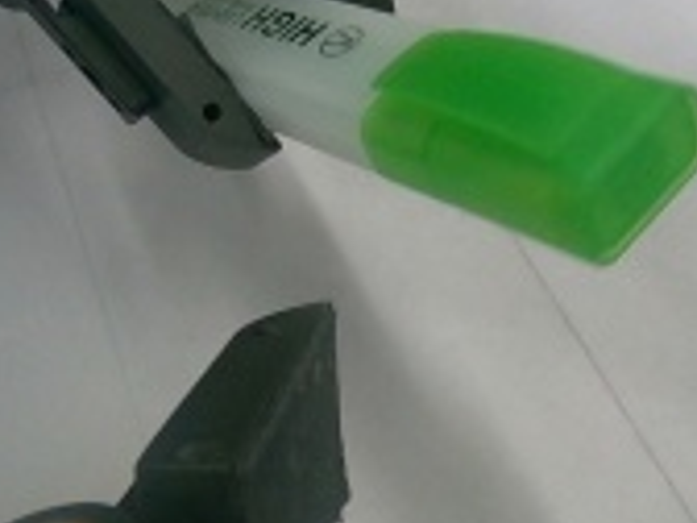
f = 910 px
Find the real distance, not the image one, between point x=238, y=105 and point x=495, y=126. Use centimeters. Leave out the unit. 5.5
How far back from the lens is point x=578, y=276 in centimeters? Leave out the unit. 20.1
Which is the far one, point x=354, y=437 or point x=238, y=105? point x=354, y=437
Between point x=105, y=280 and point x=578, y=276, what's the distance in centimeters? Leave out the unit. 10.9
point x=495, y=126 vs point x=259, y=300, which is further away point x=259, y=300
